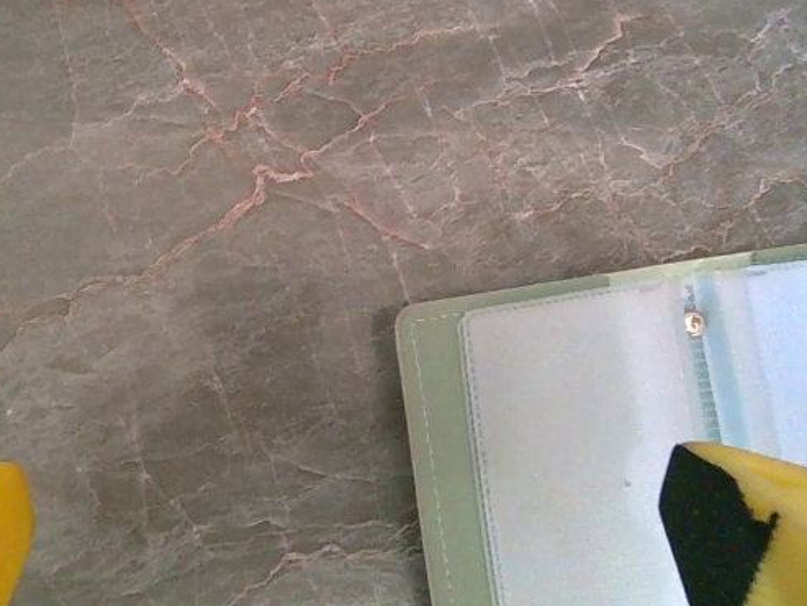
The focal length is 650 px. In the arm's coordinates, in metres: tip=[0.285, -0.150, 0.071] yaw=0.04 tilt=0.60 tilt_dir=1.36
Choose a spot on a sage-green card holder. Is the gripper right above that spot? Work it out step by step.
Sage-green card holder: at (552, 393)
Spot straight below the gripper: (304, 416)
Gap right in the picture ≈ 0.056 m
Gap up in the picture ≈ 0.006 m
Picture right, in the arm's axes = (cos(yaw), sin(yaw)) = (cos(0.04), sin(0.04)) = (0.999, 0.040)
Picture up, in the arm's axes = (-sin(yaw), cos(yaw)) = (-0.040, 0.999)
Move = gap right * picture right + gap up * picture up = 0.056 * (0.999, 0.040) + 0.006 * (-0.040, 0.999) = (0.056, 0.008) m
Target = tip + move = (0.285, -0.150) + (0.056, 0.008) = (0.341, -0.142) m
Distance to move = sqrt(0.056^2 + 0.008^2) = 0.057 m
Lined up (within 0.02 m)? 0.057 >= 0.02, so no
